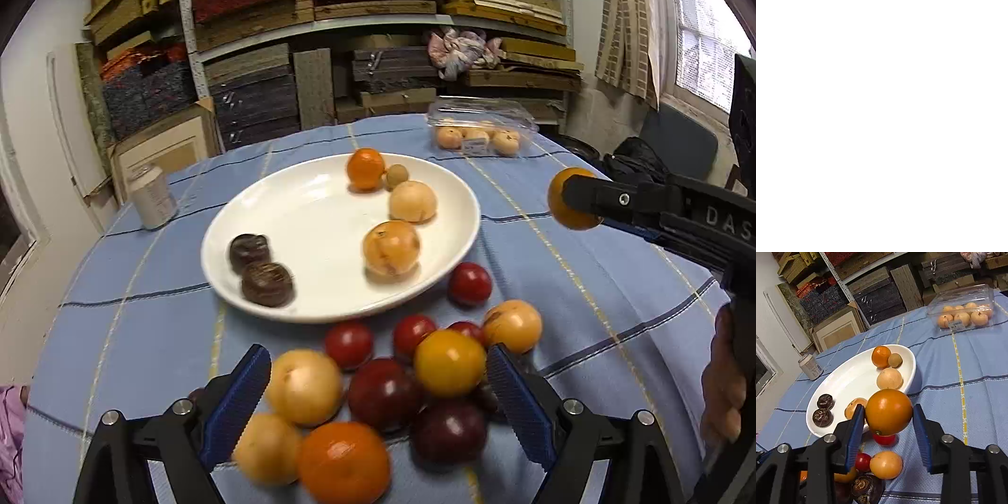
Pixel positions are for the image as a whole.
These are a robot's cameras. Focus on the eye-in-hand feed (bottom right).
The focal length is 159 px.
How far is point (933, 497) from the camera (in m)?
0.12
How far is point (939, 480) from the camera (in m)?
0.14
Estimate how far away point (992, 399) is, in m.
0.18
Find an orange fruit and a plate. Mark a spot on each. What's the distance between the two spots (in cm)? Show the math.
Orange fruit: pixel (888, 412), depth ≈ 11.3 cm
Plate: pixel (844, 380), depth ≈ 39.7 cm
Offset in the image plane ≈ 11.3 cm
Depth offset = 39.7 − 11.3 = 28.4 cm
Distance = √(offset in the image plane² + depth offset²) = √(11.3² + 28.4²) = 30.6 cm
